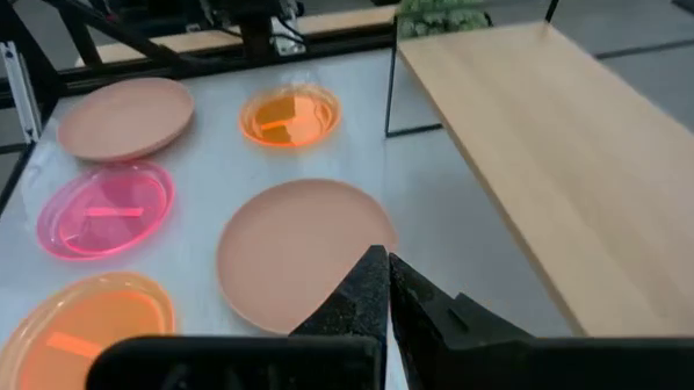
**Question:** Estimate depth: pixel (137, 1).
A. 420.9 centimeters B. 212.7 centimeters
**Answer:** B

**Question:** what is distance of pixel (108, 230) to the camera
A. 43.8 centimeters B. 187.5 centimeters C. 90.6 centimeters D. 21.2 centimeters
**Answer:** A

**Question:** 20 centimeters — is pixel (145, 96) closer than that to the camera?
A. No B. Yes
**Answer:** A

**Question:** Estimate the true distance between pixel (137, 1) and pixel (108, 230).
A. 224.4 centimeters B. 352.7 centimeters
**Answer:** A

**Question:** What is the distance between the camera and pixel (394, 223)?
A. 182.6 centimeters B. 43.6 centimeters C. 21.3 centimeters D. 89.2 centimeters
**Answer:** B

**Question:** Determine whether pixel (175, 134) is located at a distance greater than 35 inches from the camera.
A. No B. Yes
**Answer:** A

